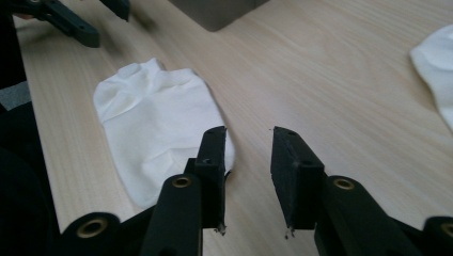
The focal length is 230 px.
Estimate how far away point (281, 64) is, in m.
0.195
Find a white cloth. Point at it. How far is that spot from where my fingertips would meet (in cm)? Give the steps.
Where the fingertips would meet: at (244, 141), depth: about 11.2 cm
White cloth: at (156, 106), depth: about 19.4 cm
Ahead = object depth - fingertip depth = 19.4 - 11.2 = 8.2 cm
Right of the fingertips: about -6.7 cm
Down from the fingertips: about -2.5 cm
Straight-line distance = sqrt(ahead^2 + right^2 + down^2) = sqrt(8.2^2 + (-6.7)^2 + (-2.5)^2) = 10.9 cm
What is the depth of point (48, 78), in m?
0.244
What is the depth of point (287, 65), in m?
0.193
